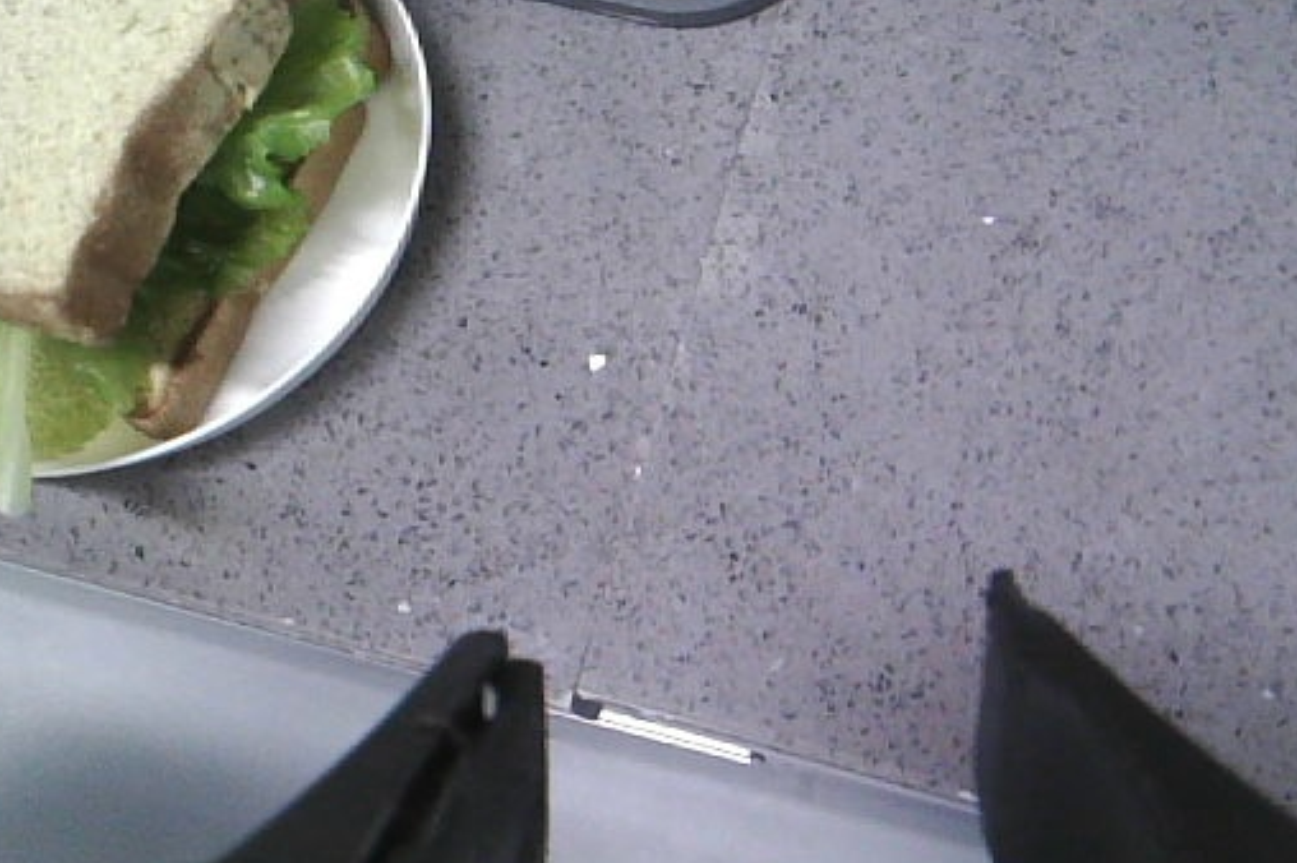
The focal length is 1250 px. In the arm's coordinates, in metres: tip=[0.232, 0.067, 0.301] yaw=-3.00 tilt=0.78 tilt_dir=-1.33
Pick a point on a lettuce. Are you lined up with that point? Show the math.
Lettuce: pixel (31, 399)
Going straight down, the gripper lands at: (843, 841)
Offset right in the image: about -0.183 m
Offset up in the image: about 0.099 m
Image right, in the arm's axes = (cos(yaw), sin(yaw)) = (cos(-3.00), sin(-3.00)) = (-0.990, -0.141)
Image up, in the arm's axes = (-sin(yaw), cos(yaw)) = (0.141, -0.990)
Move = offset right * image right + offset up * image up = -0.183 * (-0.990, -0.141) + 0.099 * (0.141, -0.990) = (0.195, -0.072) m
New position = tip + move = (0.232, 0.067) + (0.195, -0.072) = (0.427, -0.005) m
Length of the move = sqrt(0.195^2 + (-0.072)^2) = 0.208 m
Lined up (within 0.02 m)? 0.208 >= 0.02, so no
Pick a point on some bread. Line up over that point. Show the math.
Bread: pixel (54, 182)
Going straight down, the gripper lands at: (843, 841)
Offset right in the image: about -0.166 m
Offset up in the image: about 0.138 m
Image right, in the arm's axes = (cos(yaw), sin(yaw)) = (cos(-3.00), sin(-3.00)) = (-0.990, -0.141)
Image up, in the arm's axes = (-sin(yaw), cos(yaw)) = (0.141, -0.990)
Move = offset right * image right + offset up * image up = -0.166 * (-0.990, -0.141) + 0.138 * (0.141, -0.990) = (0.184, -0.113) m
New position = tip + move = (0.232, 0.067) + (0.184, -0.113) = (0.416, -0.046) m
Length of the move = sqrt(0.184^2 + (-0.113)^2) = 0.216 m
Lined up before the move (within 0.02 m)? 0.216 >= 0.02, so no
